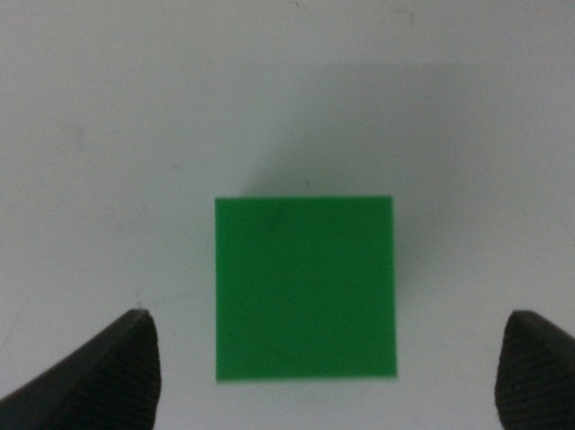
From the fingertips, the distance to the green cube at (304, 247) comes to 42 millimetres.
